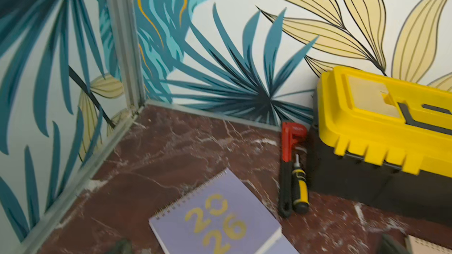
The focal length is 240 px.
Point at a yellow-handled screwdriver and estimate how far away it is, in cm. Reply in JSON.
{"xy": [301, 205], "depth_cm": 40.4}
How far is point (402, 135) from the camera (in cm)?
33.9
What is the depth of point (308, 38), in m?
0.484
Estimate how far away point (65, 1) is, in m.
0.364
